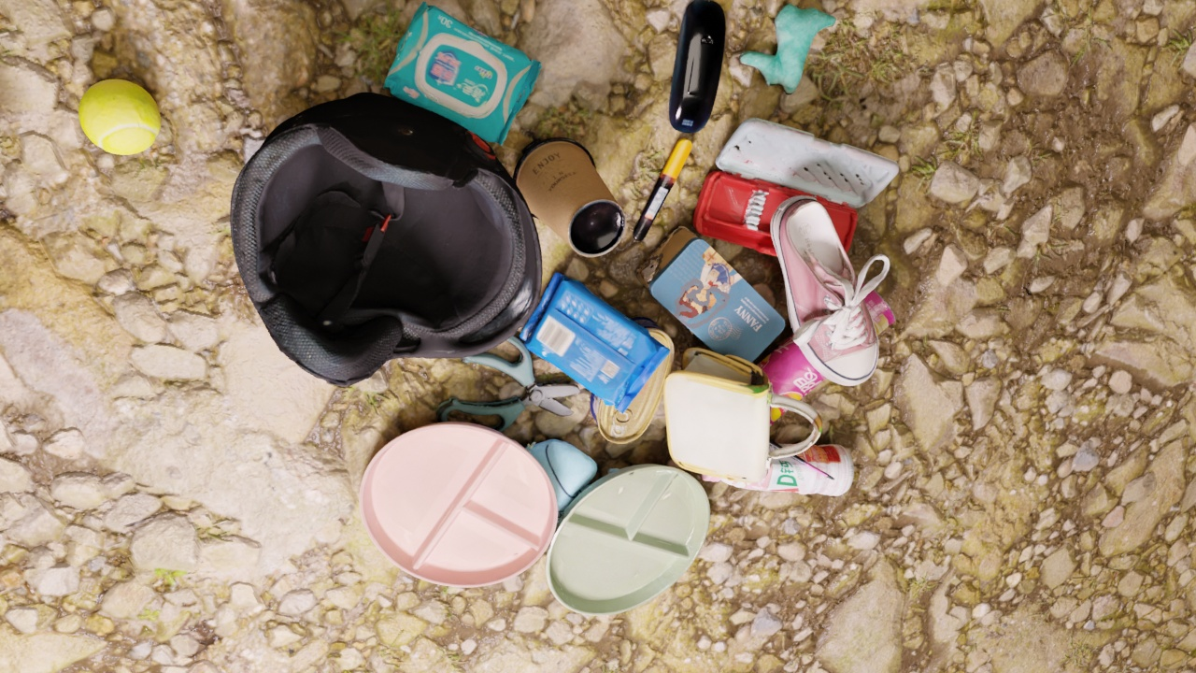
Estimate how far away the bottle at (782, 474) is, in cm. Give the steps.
Endpoints: (720, 481), (849, 490)
Real size ≈ 16.6 cm
Size in pixels = √((849 - 720)² + (490 - 481)²) = 129 px
Focal length ≈ 860 px
Depth = focal length × real size / size in pixels = 860 × 16.6 / 129 = 110.7 cm
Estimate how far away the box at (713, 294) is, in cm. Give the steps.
Endpoints: (657, 248), (764, 350)
Real size ≈ 17.2 cm
Size in pixels = √((764 - 657)² + (350 - 248)²) = 148 px
Depth = focal length × real size / size in pixels = 860 × 17.2 / 148 = 99.9 cm
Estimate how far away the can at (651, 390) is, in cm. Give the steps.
Endpoints: (664, 331), (605, 440)
Real size ≈ 14.6 cm
Size in pixels = √((664 - 605)² + (440 - 331)²) = 124 px
Depth = focal length × real size / size in pixels = 860 × 14.6 / 124 = 101.3 cm
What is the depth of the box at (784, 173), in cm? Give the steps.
Endpoints: (707, 174), (857, 221)
Real size ≈ 17.7 cm
Size in pixels = √((857 - 707)² + (221 - 174)²) = 157 px
Depth = focal length × real size / size in pixels = 860 × 17.7 / 157 = 97.0 cm
